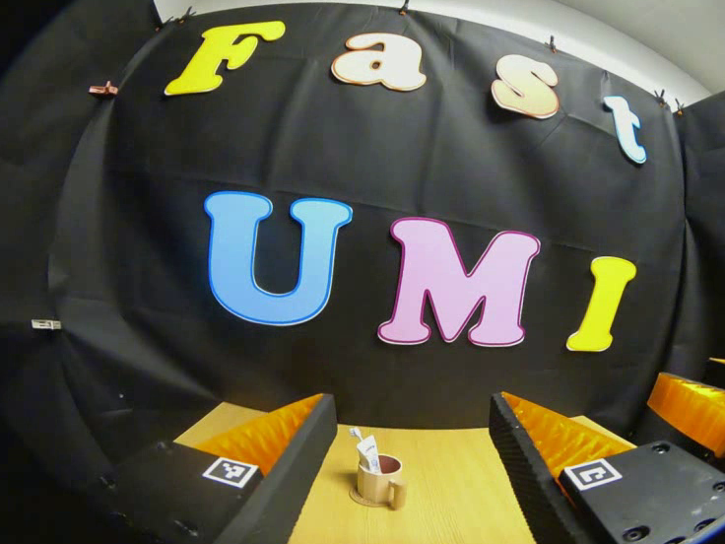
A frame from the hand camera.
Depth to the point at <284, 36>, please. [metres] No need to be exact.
0.67 m.
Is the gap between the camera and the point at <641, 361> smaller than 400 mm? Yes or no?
No.
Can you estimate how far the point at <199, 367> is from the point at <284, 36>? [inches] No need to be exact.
42 in.
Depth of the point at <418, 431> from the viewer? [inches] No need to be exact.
29 in.
